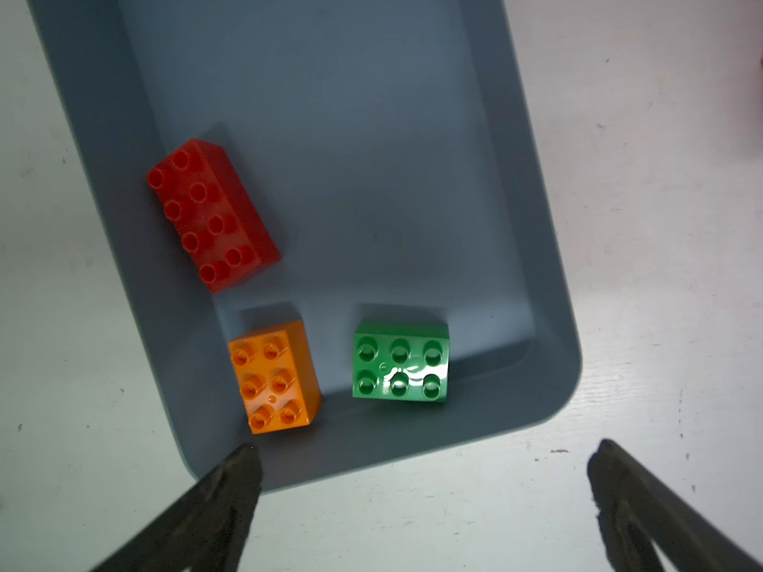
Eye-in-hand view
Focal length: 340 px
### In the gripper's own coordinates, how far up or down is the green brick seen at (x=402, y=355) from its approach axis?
Down: 0.023 m

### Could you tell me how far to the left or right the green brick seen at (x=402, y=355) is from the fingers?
Left: 0.013 m

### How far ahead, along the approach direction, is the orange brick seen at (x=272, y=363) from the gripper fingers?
0.069 m

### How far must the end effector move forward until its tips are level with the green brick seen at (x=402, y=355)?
0.068 m

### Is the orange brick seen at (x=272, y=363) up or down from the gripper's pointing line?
Down

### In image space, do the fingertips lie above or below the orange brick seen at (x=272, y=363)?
Below

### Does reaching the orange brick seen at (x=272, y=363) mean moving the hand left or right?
Left

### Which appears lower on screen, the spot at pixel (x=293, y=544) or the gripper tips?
The spot at pixel (x=293, y=544)

